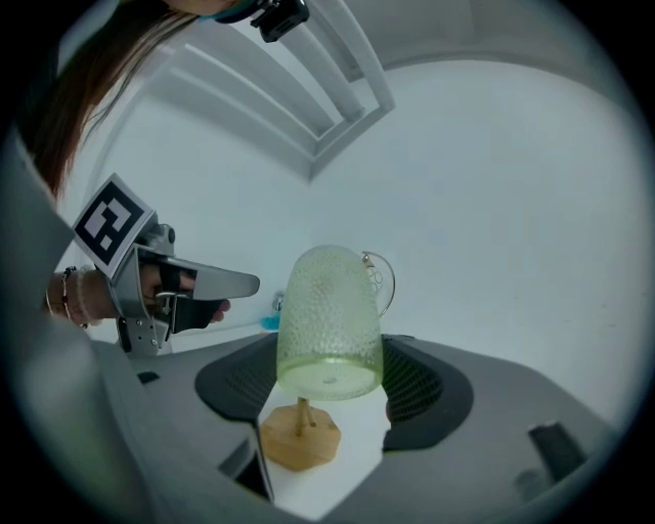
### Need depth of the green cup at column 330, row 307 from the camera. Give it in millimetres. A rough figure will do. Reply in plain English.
79 mm or so.

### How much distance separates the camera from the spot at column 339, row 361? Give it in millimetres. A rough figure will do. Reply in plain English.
Roughly 65 mm from the viewpoint.

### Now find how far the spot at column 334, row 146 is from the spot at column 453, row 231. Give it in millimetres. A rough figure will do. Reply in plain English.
That's roughly 788 mm.

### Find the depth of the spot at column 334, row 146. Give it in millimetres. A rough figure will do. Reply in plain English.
Somewhere near 809 mm.

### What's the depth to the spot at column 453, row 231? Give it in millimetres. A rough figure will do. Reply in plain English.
Close to 461 mm.

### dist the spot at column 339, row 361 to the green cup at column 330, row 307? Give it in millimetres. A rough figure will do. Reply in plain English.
Approximately 27 mm.

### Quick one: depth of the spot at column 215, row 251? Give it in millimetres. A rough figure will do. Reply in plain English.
It's roughly 515 mm from the lens.

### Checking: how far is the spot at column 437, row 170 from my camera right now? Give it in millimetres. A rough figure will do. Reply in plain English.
The camera is 497 mm from the spot at column 437, row 170.

